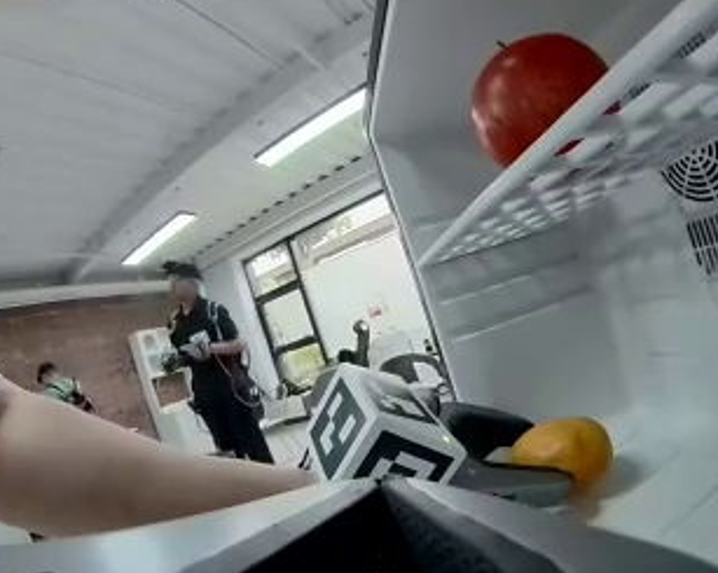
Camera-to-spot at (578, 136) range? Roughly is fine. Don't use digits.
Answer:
Eleven centimetres.
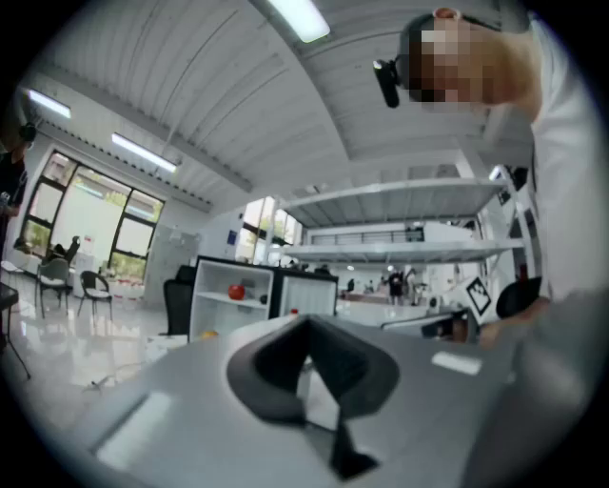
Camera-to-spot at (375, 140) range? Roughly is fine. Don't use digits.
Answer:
One hundred forty-one centimetres.
